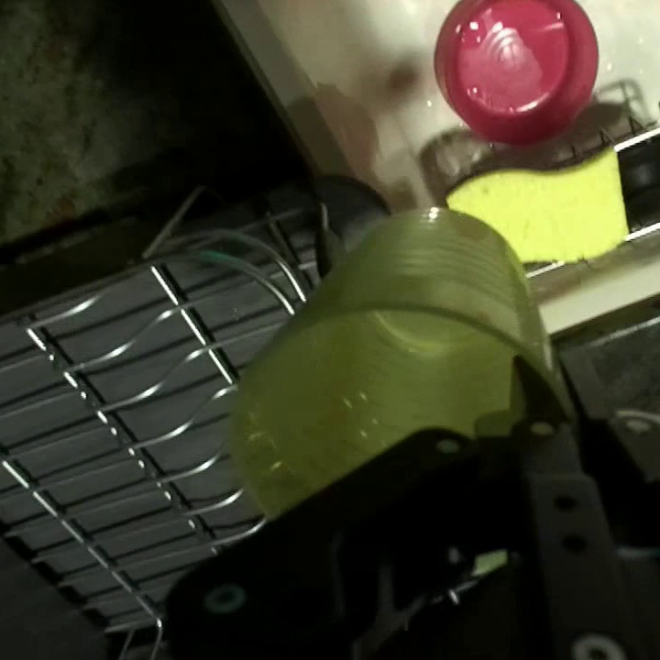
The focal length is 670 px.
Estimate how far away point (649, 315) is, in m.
0.450
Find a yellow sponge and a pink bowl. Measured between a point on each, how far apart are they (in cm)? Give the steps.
Yellow sponge: pixel (555, 212), depth ≈ 45.7 cm
Pink bowl: pixel (515, 44), depth ≈ 54.6 cm
Offset across the image ≈ 15.3 cm
Depth offset = 54.6 − 45.7 = 8.9 cm
Total distance = √(offset across the image² + depth offset²) = √(15.3² + 8.9²) = 17.7 cm
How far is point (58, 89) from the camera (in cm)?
36.3
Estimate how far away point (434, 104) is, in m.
0.568
